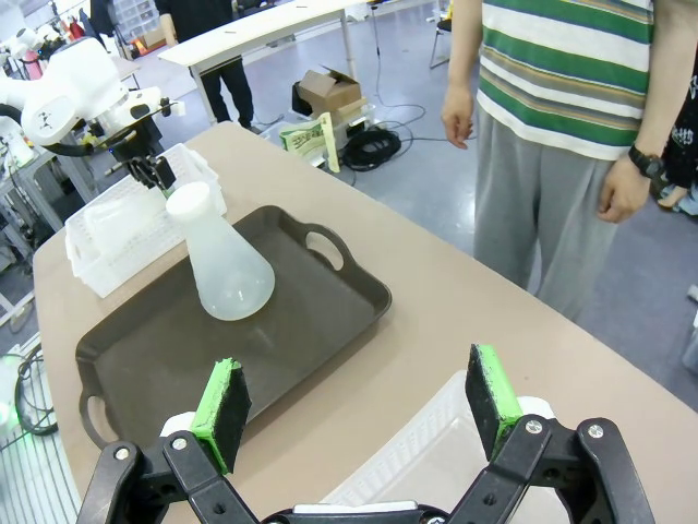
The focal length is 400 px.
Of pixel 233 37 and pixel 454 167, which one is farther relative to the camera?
pixel 454 167

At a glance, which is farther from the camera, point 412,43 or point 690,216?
point 412,43

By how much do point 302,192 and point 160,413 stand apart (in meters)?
0.411

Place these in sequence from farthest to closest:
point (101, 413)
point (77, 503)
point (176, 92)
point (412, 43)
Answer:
point (176, 92) > point (412, 43) > point (77, 503) > point (101, 413)

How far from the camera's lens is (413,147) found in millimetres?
2228

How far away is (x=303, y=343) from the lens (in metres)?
0.460

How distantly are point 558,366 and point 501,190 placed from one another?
1.714 ft

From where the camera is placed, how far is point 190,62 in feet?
5.116

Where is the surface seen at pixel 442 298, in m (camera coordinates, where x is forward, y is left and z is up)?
(0.471, -0.111, -0.033)

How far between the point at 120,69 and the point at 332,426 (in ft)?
8.433

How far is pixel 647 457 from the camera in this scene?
0.955 ft

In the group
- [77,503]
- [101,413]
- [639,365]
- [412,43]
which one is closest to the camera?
[101,413]

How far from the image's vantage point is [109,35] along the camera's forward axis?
3077mm

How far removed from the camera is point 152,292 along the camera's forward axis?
0.532 meters

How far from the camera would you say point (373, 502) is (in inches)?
12.98

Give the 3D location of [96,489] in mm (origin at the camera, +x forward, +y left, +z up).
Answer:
(69, 60, -51)

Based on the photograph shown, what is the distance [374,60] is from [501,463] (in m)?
3.738

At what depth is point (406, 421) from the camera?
380 mm

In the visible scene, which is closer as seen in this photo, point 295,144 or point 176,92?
point 295,144

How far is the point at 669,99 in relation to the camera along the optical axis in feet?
1.318

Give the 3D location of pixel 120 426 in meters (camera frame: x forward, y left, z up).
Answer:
(0.416, 0.291, -0.196)

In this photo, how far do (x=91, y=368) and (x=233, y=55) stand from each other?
1.634 meters

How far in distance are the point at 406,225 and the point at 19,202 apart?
2.789 meters
